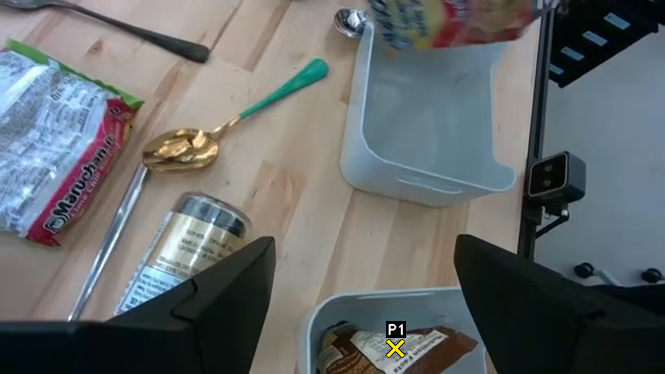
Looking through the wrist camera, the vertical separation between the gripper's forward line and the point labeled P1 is 10 centimetres down.
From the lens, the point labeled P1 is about 20 centimetres away.
